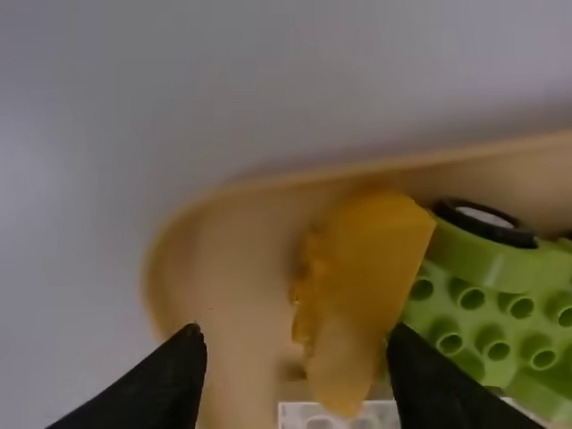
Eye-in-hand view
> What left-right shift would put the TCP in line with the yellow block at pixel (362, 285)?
right: 18 mm
